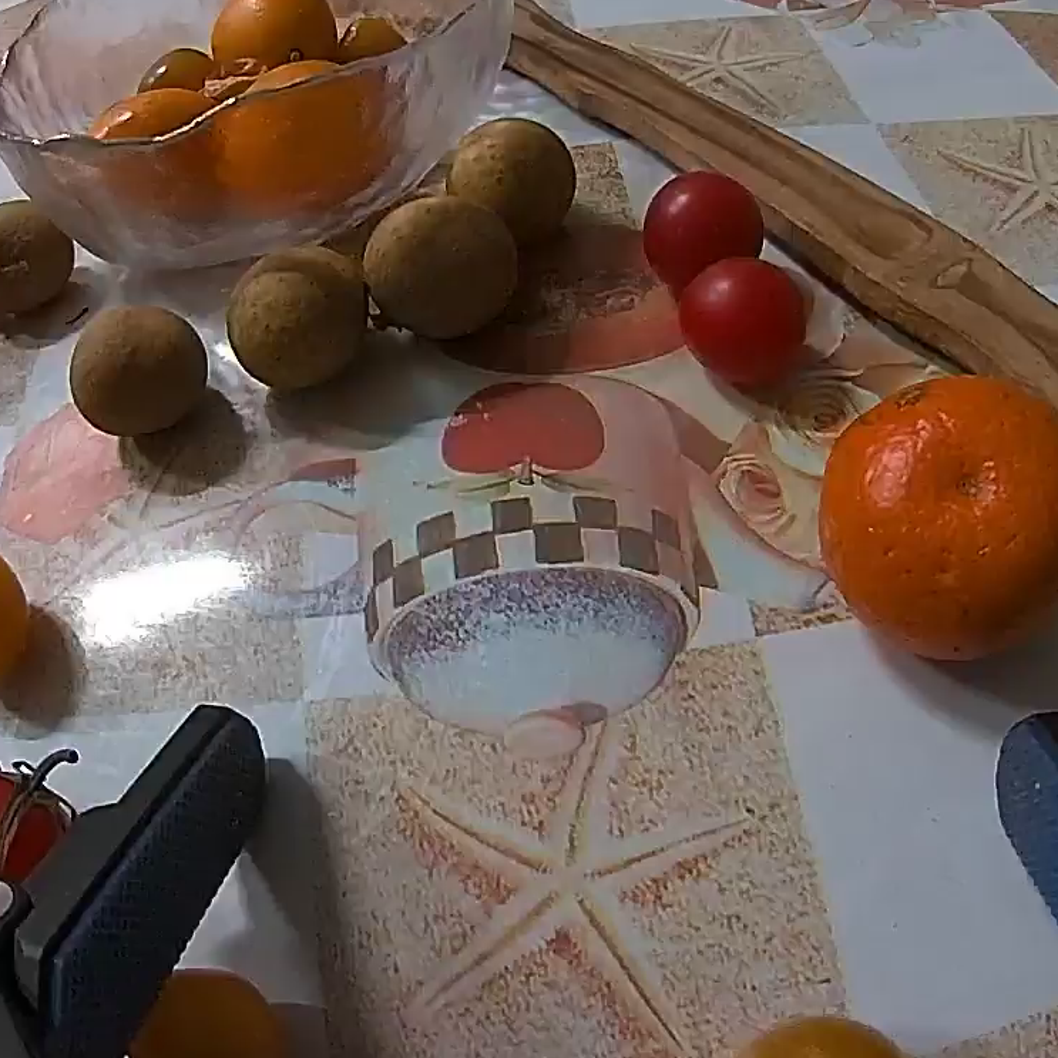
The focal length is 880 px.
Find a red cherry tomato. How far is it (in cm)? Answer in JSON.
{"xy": [701, 220], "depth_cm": 14.9}
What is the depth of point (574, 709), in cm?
11.7
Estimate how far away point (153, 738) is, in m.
0.11
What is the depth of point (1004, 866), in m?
0.10
